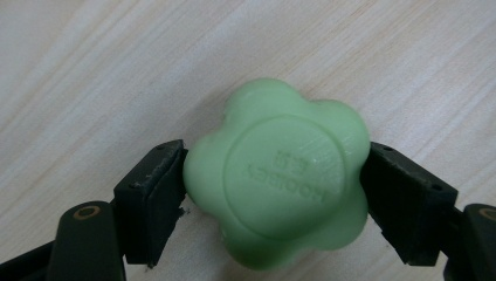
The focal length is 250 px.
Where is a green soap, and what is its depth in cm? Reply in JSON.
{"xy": [273, 168], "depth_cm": 6.8}
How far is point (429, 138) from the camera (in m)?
0.116
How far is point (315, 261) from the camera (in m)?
0.115
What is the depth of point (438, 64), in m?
0.116
